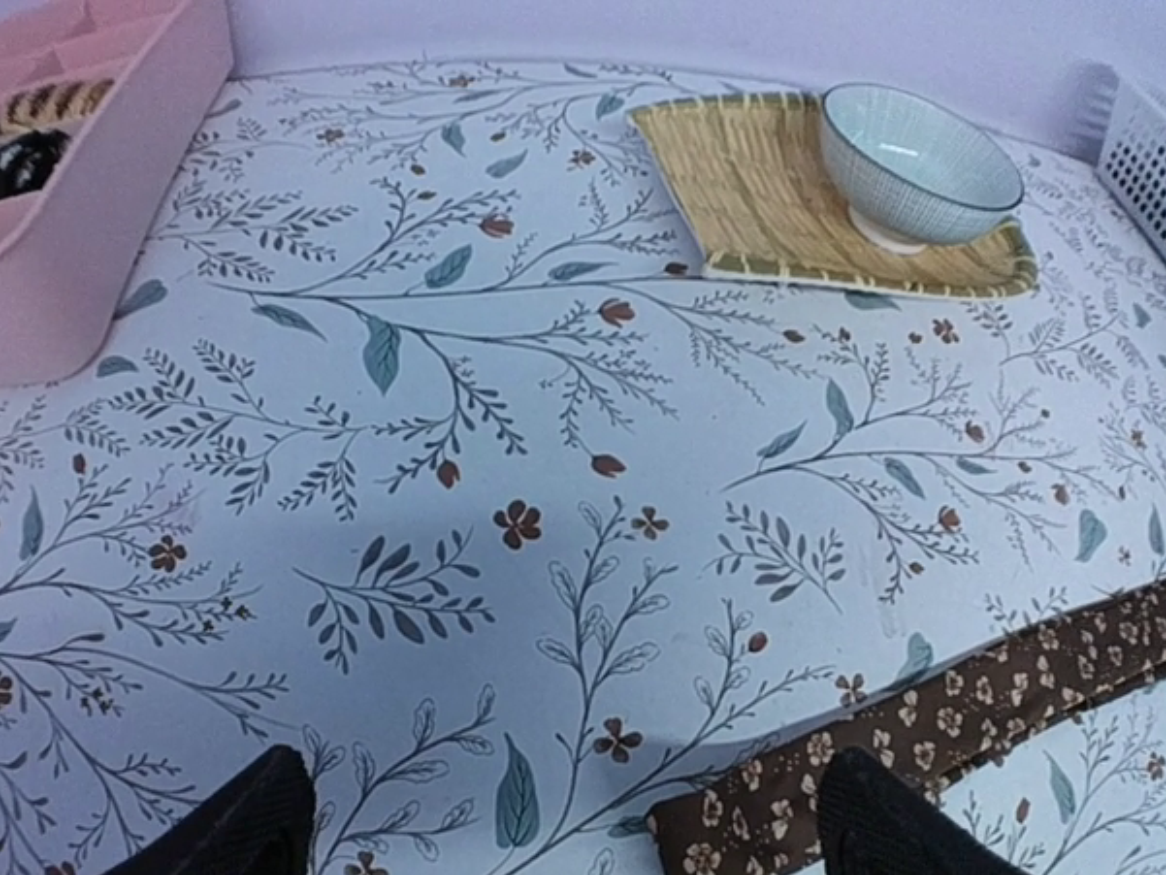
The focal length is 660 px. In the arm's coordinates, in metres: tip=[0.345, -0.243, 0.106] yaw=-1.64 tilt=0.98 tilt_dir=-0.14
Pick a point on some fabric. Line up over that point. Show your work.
Fabric: pixel (732, 837)
Going straight down, the gripper lands at: (530, 798)
Offset right in the picture ≈ 0.054 m
Offset up in the picture ≈ -0.013 m
Picture right, in the arm's axes = (cos(yaw), sin(yaw)) = (cos(-1.64), sin(-1.64)) = (-0.069, -0.998)
Picture up, in the arm's axes = (-sin(yaw), cos(yaw)) = (0.998, -0.069)
Move = offset right × picture right + offset up × picture up = 0.054 × (-0.069, -0.998) + (-0.013) × (0.998, -0.069) = (-0.017, -0.053) m
New position = tip + move = (0.345, -0.243) + (-0.017, -0.053) = (0.328, -0.296) m
Length of the move = √((-0.017)² + (-0.053)²) = 0.056 m
Lined up before the move (within 0.02 m)? 0.056 ≥ 0.02, so no
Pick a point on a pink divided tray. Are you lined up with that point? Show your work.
Pink divided tray: pixel (41, 259)
Going straight down, the gripper lands at: (530, 798)
Offset right in the picture ≈ -0.193 m
Offset up in the picture ≈ 0.156 m
Picture right, in the arm's axes = (cos(yaw), sin(yaw)) = (cos(-1.64), sin(-1.64)) = (-0.069, -0.998)
Picture up, in the arm's axes = (-sin(yaw), cos(yaw)) = (0.998, -0.069)
Move = offset right × picture right + offset up × picture up = -0.193 × (-0.069, -0.998) + 0.156 × (0.998, -0.069) = (0.169, 0.182) m
New position = tip + move = (0.345, -0.243) + (0.169, 0.182) = (0.514, -0.061) m
Length of the move = √(0.169² + 0.182²) = 0.248 m
Lined up (within 0.02 m)? 0.248 ≥ 0.02, so no
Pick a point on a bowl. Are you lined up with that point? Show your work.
Bowl: pixel (947, 171)
Going straight down, the gripper lands at: (530, 798)
Offset right in the picture ≈ 0.218 m
Offset up in the picture ≈ 0.285 m
Picture right, in the arm's axes = (cos(yaw), sin(yaw)) = (cos(-1.64), sin(-1.64)) = (-0.069, -0.998)
Picture up, in the arm's axes = (-sin(yaw), cos(yaw)) = (0.998, -0.069)
Move = offset right × picture right + offset up × picture up = 0.218 × (-0.069, -0.998) + 0.285 × (0.998, -0.069) = (0.269, -0.237) m
New position = tip + move = (0.345, -0.243) + (0.269, -0.237) = (0.614, -0.480) m
Length of the move = √(0.269² + (-0.237)²) = 0.359 m
Lined up (within 0.02 m)? 0.359 ≥ 0.02, so no
